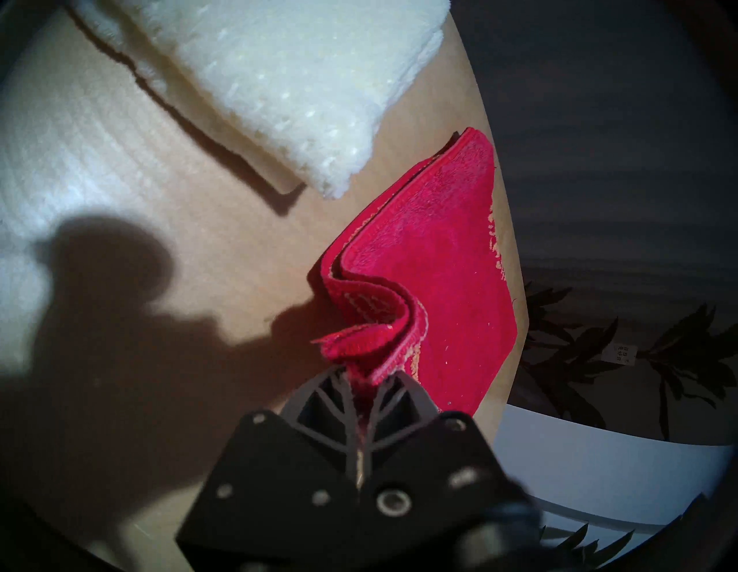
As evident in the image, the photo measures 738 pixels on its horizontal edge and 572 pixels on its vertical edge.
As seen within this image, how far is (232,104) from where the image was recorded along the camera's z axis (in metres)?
0.081

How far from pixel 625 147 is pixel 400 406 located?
3.215 ft

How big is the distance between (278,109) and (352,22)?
0.054 meters

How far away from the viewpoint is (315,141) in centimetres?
8.9

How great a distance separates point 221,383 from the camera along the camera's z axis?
124 mm

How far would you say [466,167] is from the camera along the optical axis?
9.47 inches

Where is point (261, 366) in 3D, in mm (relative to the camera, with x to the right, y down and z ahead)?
(-52, 42, 139)

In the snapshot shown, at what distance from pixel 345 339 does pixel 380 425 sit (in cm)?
3.4

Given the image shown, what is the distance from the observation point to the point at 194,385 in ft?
0.375

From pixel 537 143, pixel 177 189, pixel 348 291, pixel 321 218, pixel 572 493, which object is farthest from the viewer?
pixel 537 143

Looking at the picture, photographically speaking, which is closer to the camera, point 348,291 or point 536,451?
point 348,291

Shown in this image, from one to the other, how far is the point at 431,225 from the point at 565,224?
960 mm

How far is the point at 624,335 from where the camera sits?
3.492 ft

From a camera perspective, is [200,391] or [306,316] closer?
[200,391]

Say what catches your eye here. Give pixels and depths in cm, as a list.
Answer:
- cream towel (279,80): 8.2 cm

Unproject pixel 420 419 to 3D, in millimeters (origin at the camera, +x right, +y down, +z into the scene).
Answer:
(17, 40, 80)

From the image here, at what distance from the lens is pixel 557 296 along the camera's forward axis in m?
1.071

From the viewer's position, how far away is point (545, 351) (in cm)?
106.7
